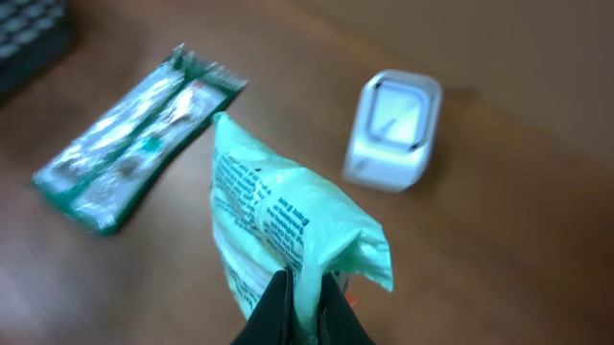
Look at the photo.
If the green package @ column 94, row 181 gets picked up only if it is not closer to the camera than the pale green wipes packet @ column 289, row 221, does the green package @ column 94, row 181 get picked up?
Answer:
yes
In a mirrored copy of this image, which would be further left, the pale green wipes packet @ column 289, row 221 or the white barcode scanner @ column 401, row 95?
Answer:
the white barcode scanner
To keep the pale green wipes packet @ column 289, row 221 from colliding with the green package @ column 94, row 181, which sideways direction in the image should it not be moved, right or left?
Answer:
left
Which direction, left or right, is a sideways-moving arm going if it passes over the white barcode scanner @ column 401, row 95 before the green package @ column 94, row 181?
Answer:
left
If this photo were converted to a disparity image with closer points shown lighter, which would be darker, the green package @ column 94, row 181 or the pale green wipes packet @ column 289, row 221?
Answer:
the green package
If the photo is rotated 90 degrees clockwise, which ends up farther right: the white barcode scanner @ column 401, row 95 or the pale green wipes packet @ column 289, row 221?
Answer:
the white barcode scanner
